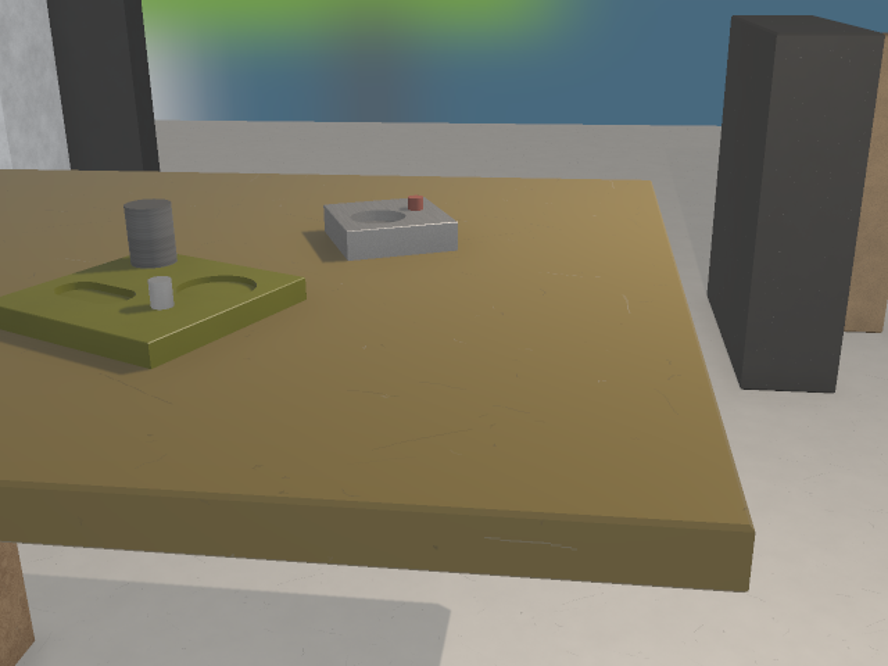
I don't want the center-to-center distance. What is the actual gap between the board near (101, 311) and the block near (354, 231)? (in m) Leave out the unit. 0.081
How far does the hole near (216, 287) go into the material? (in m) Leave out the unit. 0.004
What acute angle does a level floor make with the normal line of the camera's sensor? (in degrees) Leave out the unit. 21
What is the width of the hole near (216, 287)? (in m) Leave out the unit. 0.048
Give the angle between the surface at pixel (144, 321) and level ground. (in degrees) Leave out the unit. 0
